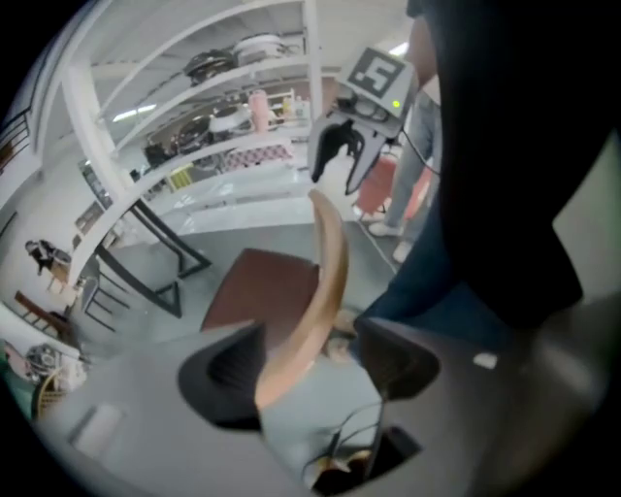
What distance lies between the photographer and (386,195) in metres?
1.03

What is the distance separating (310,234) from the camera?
3.836 ft

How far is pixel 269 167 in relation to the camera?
4.093ft

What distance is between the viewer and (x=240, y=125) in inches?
30.77

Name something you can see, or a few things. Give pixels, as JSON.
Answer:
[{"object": "rail", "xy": [320, 282]}]

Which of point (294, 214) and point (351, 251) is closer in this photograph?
point (351, 251)

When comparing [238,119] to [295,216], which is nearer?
[238,119]

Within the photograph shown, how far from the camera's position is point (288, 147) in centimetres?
165.2

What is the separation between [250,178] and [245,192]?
0.24 metres

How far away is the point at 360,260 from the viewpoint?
97.1 centimetres

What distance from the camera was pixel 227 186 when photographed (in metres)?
1.11

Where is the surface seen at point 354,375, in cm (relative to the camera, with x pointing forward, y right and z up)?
(56.4, 21.3, -61.6)

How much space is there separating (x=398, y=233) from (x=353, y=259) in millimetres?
458

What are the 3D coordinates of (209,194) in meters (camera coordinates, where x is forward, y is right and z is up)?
(1.082, -0.884, 0.472)

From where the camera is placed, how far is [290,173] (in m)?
1.10

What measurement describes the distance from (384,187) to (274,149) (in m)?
1.43

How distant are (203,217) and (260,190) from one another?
1.27m

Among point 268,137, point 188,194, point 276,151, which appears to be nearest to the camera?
point 268,137
